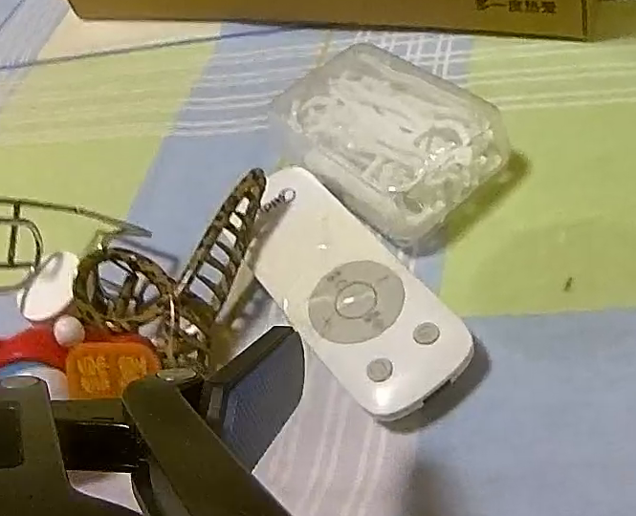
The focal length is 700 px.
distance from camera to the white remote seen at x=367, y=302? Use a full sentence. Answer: Relative to the camera, the white remote seen at x=367, y=302 sits at a depth of 22.8cm.
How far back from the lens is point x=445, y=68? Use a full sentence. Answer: The distance from the camera to point x=445, y=68 is 31.0cm.
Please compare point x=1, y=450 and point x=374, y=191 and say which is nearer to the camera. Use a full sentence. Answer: In the comparison between point x=1, y=450 and point x=374, y=191, the closer to the camera is point x=1, y=450.
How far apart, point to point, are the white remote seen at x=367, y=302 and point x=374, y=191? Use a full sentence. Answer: Point x=374, y=191 lies at a distance from the white remote seen at x=367, y=302 of about 4.6cm.
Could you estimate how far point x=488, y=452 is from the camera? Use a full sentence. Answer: Seen from the camera, point x=488, y=452 lies at a depth of 20.1cm.
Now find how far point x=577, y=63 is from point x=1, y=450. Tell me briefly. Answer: Straight-line distance, point x=1, y=450 to point x=577, y=63: 27.6cm.
